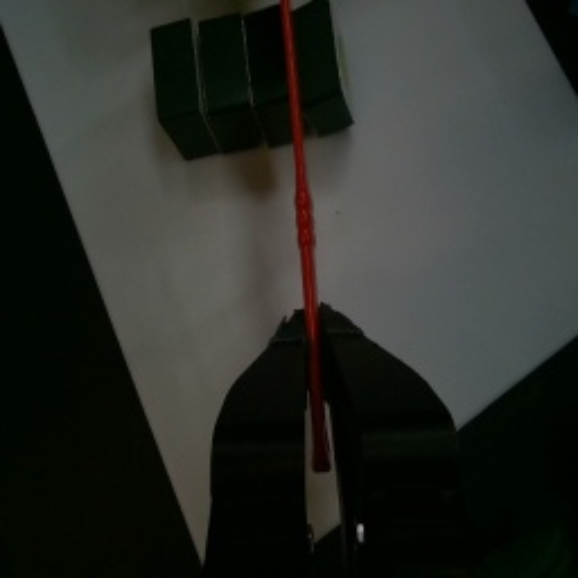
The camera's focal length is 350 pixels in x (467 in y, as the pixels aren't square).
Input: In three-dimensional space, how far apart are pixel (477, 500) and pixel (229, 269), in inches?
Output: 6.4 in
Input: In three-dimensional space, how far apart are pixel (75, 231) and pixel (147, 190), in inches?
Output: 1.8 in
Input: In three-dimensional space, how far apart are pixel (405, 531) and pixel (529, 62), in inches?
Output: 9.0 in
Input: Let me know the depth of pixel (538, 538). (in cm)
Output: 17.6 cm
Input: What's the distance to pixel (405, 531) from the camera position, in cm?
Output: 6.6 cm
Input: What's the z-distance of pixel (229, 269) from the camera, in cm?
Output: 20.1 cm
